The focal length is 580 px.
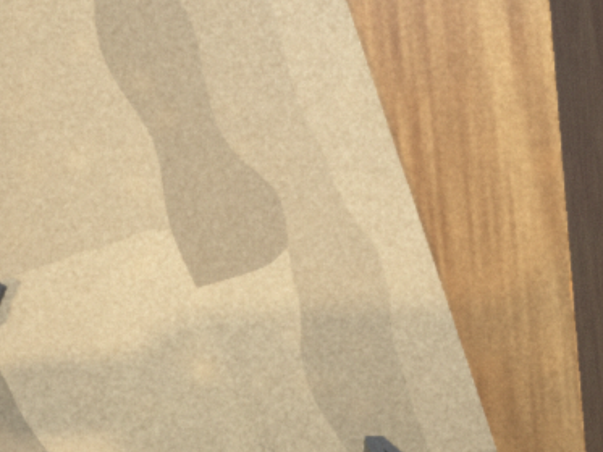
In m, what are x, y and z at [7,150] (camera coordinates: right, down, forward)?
(-0.068, -0.017, 0.133)

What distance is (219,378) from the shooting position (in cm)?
14.1

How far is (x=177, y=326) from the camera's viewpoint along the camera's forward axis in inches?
5.48

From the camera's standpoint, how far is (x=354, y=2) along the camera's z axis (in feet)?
0.48

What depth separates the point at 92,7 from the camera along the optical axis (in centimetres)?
13.5

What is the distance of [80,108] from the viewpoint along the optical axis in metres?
0.14

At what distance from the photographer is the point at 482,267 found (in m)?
0.15

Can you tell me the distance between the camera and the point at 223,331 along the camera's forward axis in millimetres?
141

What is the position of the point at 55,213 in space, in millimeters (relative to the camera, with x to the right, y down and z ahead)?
(-58, -3, 135)

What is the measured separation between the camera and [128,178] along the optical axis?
13.7cm

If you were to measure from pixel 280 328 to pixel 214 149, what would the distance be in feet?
0.15

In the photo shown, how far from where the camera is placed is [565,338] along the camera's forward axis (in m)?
0.16

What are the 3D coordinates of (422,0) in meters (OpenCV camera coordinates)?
(0.030, -0.057, 0.150)
